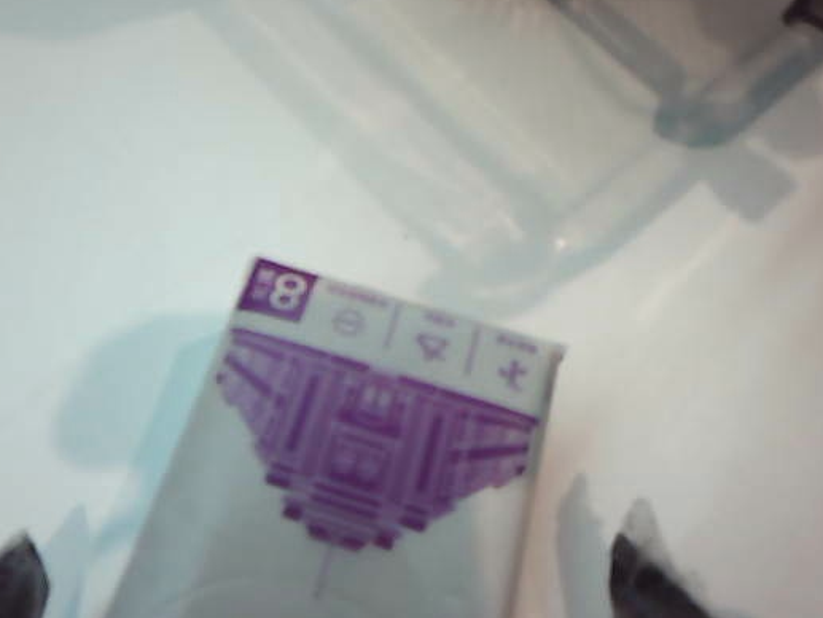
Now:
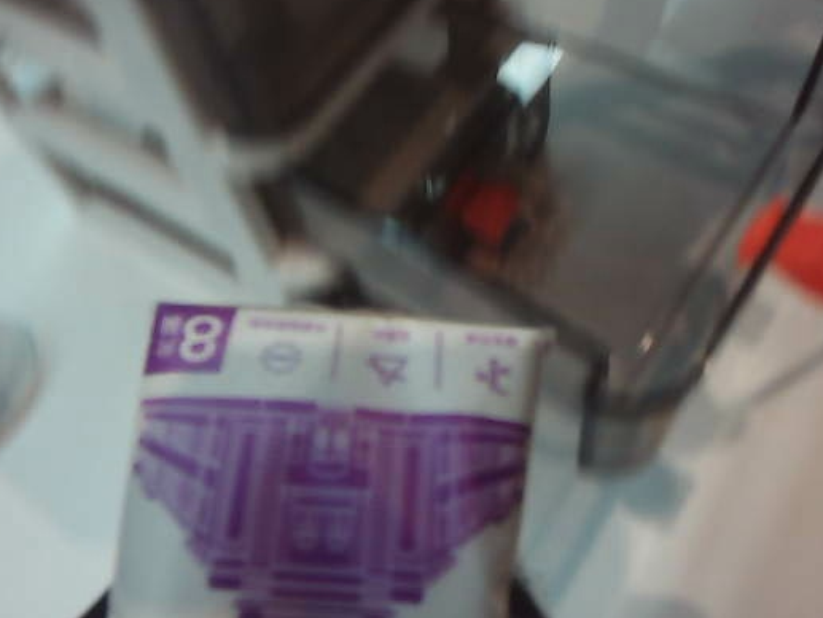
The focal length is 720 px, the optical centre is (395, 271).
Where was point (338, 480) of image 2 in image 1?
moved
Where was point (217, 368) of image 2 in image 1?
moved
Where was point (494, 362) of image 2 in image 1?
moved
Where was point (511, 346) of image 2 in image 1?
moved
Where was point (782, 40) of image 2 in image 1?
out of view
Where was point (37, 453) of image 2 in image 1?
out of view
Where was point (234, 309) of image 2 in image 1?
moved
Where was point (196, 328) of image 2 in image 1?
moved
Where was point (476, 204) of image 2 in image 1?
out of view
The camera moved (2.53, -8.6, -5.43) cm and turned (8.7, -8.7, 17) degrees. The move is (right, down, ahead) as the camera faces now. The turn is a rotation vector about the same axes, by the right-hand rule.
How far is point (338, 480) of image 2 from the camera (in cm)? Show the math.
In image 1: it moved, so can't triangulate
Estimated depth ~ 8.5 cm
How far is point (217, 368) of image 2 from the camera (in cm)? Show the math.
In image 1: it moved, so can't triangulate
Estimated depth ~ 9.1 cm
